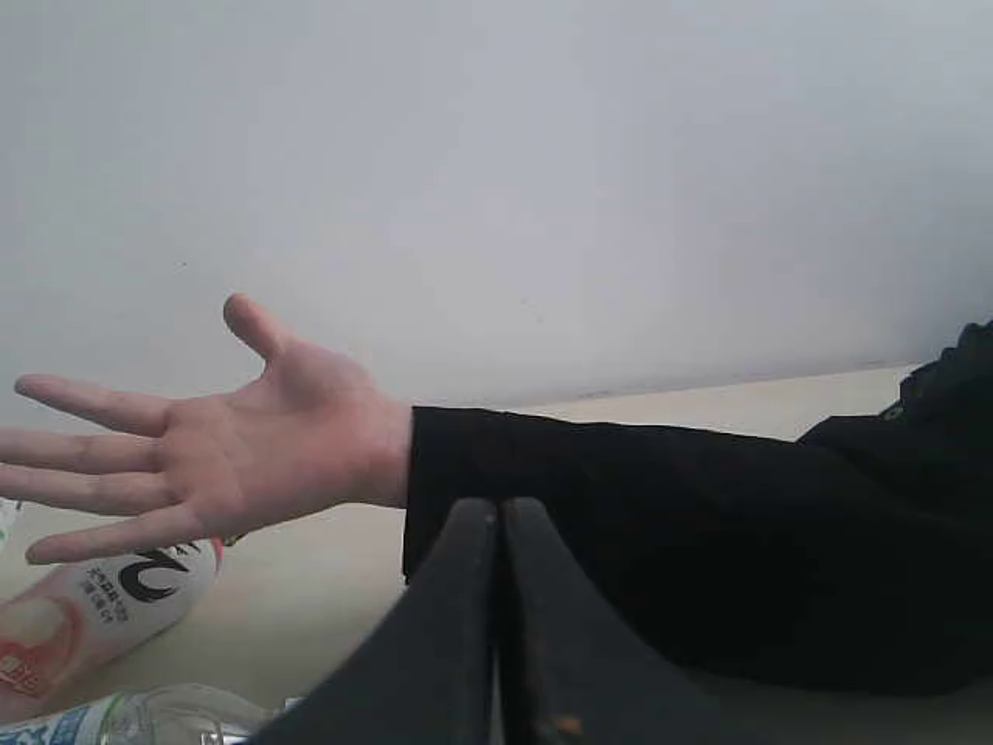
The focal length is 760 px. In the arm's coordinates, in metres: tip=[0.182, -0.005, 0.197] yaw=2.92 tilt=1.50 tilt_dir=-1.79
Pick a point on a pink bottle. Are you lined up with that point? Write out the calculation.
Pink bottle: pixel (93, 613)
Going straight down, the gripper lands: below the image
Error right in the image ~ -0.234 m
Error up in the image ~ 0.225 m
Image right, in the arm's axes = (cos(yaw), sin(yaw)) = (cos(2.92), sin(2.92)) = (-0.976, 0.220)
Image up, in the arm's axes = (-sin(yaw), cos(yaw)) = (-0.220, -0.976)
Move = error right * image right + error up * image up = -0.234 * (-0.976, 0.220) + 0.225 * (-0.220, -0.976) = (0.179, -0.271) m
Target = tip + move = (0.182, -0.005) + (0.179, -0.271) = (0.361, -0.276) m
Distance to move = sqrt(0.179**2 + (-0.271)**2) = 0.325 m
Lined up (within 0.02 m)? 0.325 >= 0.02, so no
